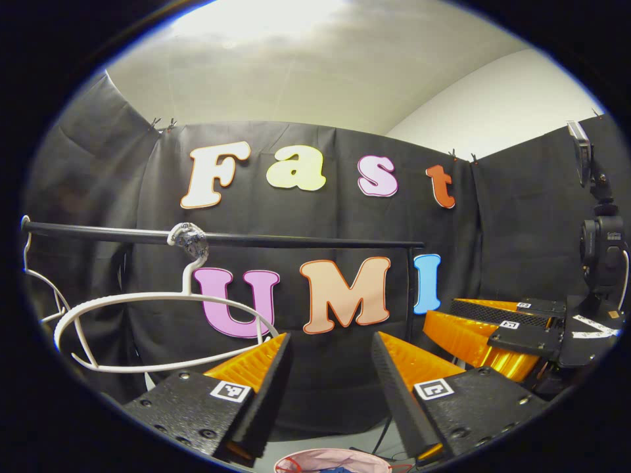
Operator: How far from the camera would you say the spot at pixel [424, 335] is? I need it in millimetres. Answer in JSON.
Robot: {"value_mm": 686}
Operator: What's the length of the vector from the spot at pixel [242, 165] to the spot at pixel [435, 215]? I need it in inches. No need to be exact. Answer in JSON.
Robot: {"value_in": 35}
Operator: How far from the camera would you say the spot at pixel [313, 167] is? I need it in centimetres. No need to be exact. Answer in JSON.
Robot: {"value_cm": 78}
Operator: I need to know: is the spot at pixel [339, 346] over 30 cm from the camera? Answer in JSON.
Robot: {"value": true}
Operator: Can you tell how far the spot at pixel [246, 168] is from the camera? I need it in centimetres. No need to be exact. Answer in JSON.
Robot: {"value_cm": 78}
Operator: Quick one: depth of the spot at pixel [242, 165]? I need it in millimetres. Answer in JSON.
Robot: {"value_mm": 785}
